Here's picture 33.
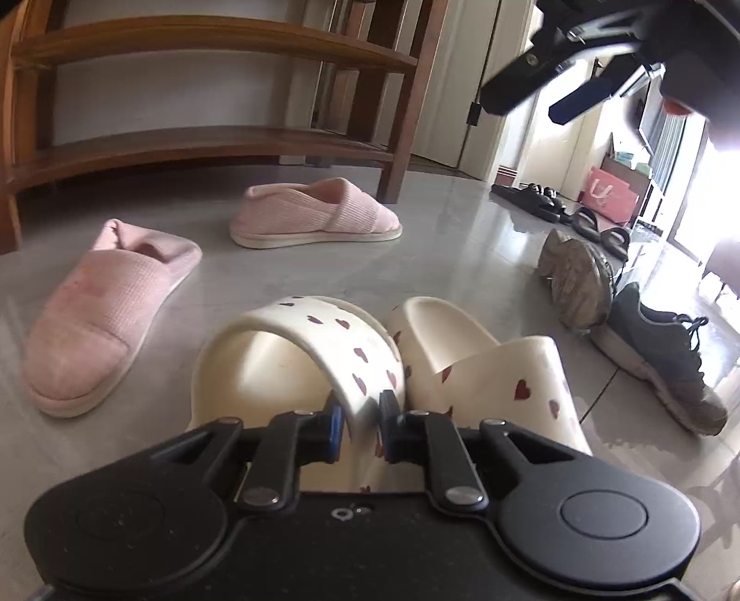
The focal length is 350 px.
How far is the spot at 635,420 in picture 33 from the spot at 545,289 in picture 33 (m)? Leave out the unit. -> 0.278
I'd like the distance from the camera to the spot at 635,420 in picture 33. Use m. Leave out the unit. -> 0.280
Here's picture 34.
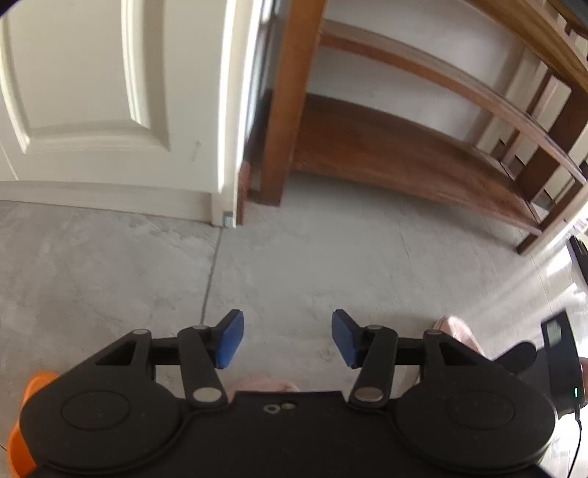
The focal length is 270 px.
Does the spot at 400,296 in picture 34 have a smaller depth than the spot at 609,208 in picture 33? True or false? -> True.
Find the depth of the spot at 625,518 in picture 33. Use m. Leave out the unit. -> 0.045
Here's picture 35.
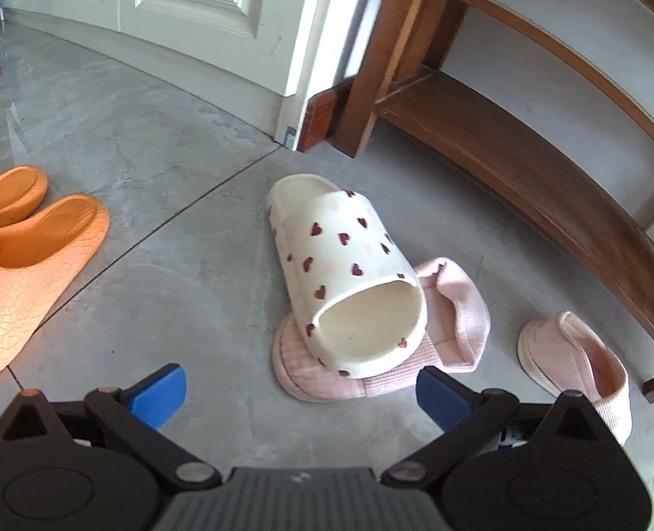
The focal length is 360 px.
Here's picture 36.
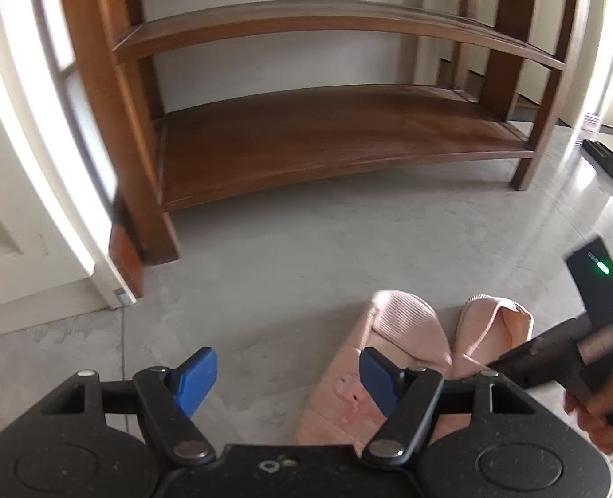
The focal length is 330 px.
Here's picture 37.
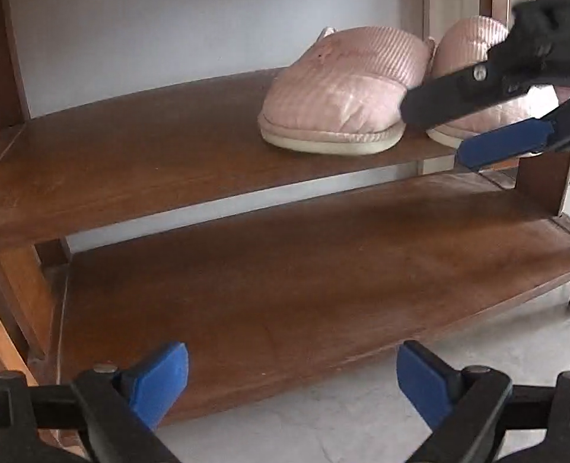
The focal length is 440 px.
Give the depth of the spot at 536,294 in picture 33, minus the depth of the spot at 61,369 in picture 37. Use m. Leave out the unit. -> 0.118
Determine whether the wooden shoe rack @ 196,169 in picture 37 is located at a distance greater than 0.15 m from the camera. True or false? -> True.
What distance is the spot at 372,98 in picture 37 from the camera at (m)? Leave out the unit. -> 0.248
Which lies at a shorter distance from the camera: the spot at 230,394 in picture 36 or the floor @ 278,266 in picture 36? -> spot at 230,394 in picture 36
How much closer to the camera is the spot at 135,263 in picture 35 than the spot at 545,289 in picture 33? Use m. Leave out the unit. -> 0.187
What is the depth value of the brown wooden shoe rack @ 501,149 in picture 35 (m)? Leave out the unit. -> 0.465
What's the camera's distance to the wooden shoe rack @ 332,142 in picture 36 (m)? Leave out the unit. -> 0.452
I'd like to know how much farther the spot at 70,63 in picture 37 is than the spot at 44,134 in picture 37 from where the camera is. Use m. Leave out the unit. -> 0.073
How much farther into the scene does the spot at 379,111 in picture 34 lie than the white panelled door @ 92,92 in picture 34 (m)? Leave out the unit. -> 0.359
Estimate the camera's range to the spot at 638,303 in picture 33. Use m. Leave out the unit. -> 0.342
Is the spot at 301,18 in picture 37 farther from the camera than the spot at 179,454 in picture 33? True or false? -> True.
